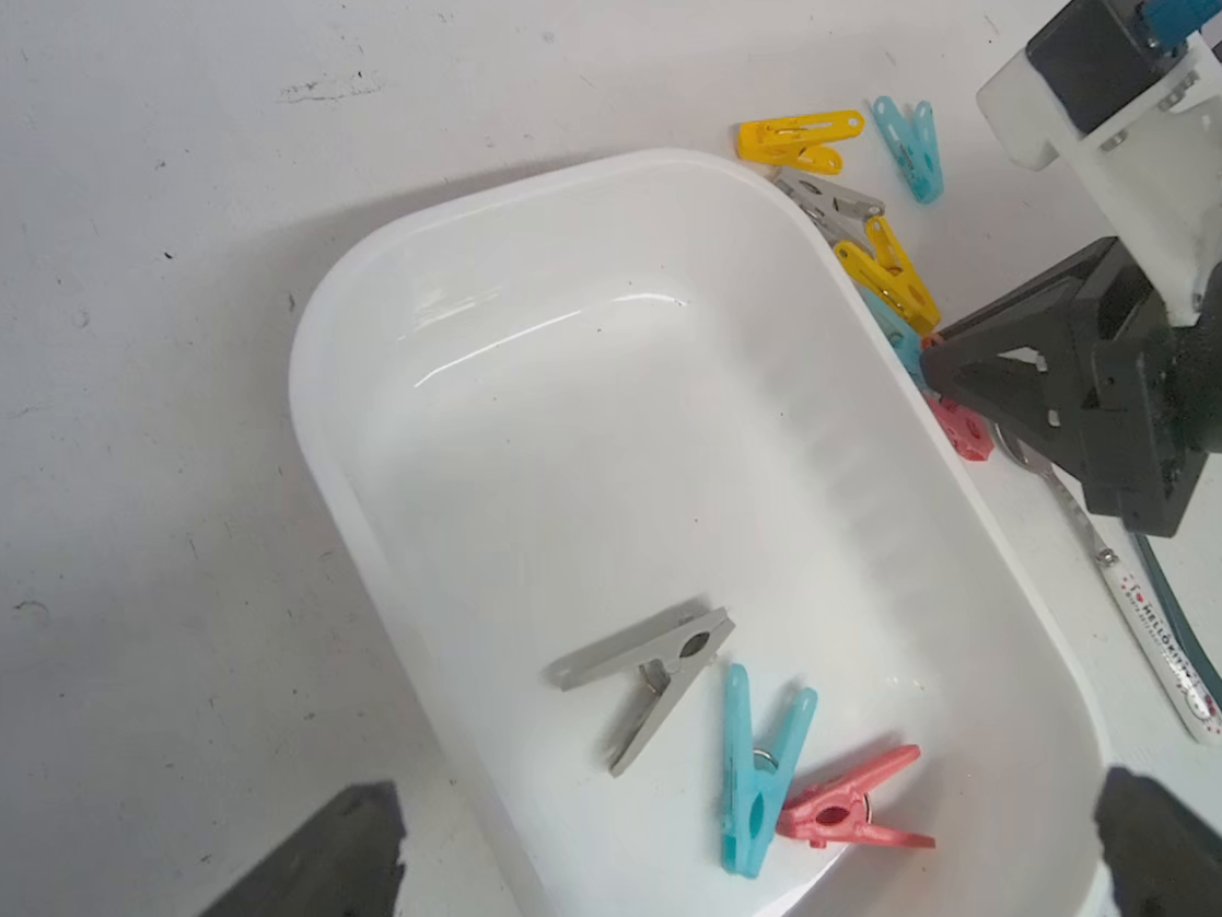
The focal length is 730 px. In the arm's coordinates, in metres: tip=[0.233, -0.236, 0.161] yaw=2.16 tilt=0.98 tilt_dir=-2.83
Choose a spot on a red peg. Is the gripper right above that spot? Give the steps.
Red peg: at (828, 813)
Going straight down, the gripper lands at: (513, 771)
Error right in the image ≈ 0.106 m
Error up in the image ≈ -0.012 m
Image right, in the arm's axes = (cos(yaw), sin(yaw)) = (cos(2.16), sin(2.16)) = (-0.556, 0.831)
Image up, in the arm's axes = (-sin(yaw), cos(yaw)) = (-0.831, -0.556)
Move = error right × image right + error up × image up = 0.106 × (-0.556, 0.831) + (-0.012) × (-0.831, -0.556) = (-0.049, 0.095) m
New position = tip + move = (0.233, -0.236) + (-0.049, 0.095) = (0.184, -0.141) m
Distance to move = √((-0.049)² + 0.095²) = 0.107 m
Lined up (within 0.02 m)? 0.107 ≥ 0.02, so no
